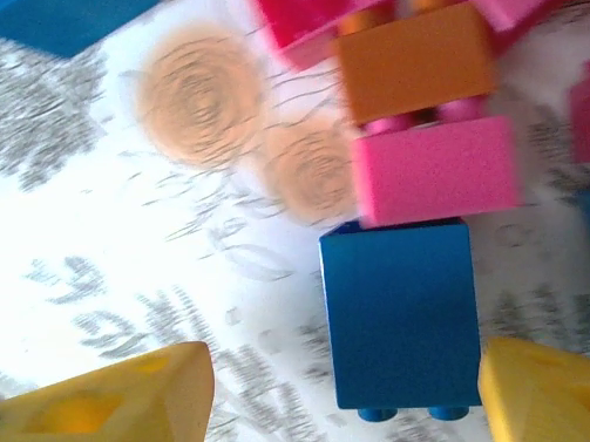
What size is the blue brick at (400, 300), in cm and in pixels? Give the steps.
Real size ≈ 3.8 cm
Endpoints: (395, 227), (408, 407)
Size in pixels = sqrt((408 - 395)^2 + (407 - 227)^2) = 180 px
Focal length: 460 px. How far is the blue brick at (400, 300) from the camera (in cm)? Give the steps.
Depth = focal length * real size / size in pixels = 460 * 3.8 / 180 = 9.7 cm
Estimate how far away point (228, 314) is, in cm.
13.6
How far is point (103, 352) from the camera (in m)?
0.143
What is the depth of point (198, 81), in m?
0.136
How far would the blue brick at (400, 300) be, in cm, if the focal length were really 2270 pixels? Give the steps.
Depth = focal length * real size / size in pixels = 2270 * 3.8 / 180 = 47.9 cm
